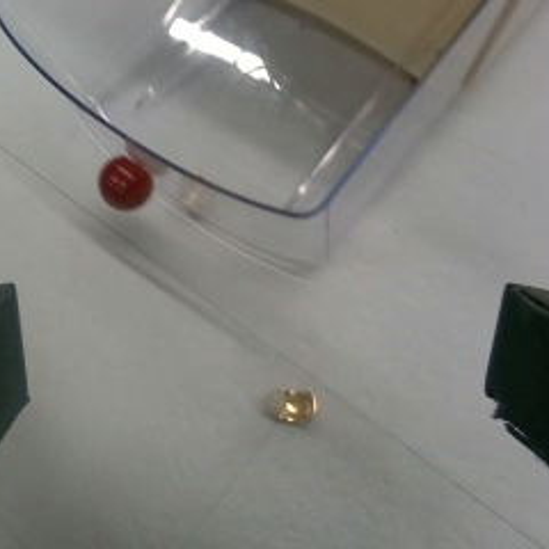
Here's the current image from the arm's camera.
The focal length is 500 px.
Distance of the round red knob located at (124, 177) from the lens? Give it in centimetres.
15.1 centimetres
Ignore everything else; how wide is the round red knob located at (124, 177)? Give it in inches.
0.6 inches
